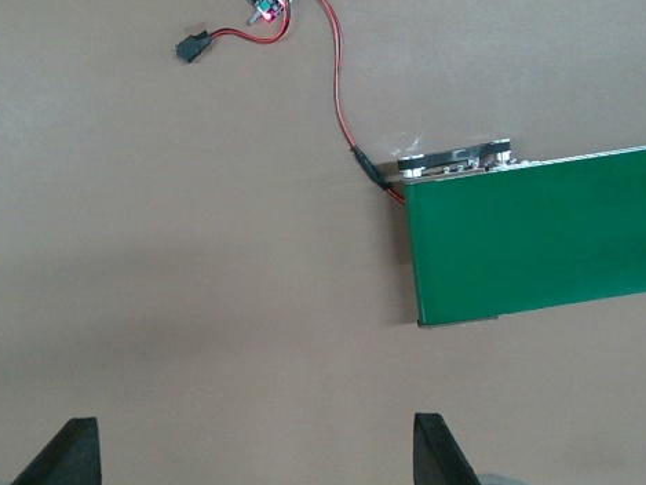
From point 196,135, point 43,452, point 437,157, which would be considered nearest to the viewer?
point 43,452

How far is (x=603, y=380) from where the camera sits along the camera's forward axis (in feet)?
2.183

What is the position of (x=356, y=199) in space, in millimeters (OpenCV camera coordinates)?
(36, -49, 604)

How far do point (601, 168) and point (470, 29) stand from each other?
197 millimetres

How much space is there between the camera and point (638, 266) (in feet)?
1.827

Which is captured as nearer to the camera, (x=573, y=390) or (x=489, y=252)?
(x=489, y=252)

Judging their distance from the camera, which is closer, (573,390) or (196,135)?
(196,135)

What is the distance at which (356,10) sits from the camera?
56.1 centimetres

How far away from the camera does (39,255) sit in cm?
59.7

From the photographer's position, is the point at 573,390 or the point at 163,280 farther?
the point at 573,390

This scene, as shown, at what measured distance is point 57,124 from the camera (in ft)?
1.865

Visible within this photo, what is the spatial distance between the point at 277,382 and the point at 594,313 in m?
0.384

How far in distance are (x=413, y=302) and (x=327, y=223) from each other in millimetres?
138

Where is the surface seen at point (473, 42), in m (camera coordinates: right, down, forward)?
(0.161, -0.216, 0.575)

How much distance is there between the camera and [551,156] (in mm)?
605

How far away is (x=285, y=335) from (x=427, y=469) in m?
0.504

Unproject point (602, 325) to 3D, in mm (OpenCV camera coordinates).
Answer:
(331, 98, 651)

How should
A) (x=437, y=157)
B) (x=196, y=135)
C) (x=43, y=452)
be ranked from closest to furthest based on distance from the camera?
(x=43, y=452) < (x=437, y=157) < (x=196, y=135)

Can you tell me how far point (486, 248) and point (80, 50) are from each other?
1.564ft

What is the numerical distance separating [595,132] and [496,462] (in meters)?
0.412

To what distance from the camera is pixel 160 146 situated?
0.580 metres

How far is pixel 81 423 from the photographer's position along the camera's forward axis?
5.54 inches

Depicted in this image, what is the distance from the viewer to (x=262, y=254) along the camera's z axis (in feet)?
2.005
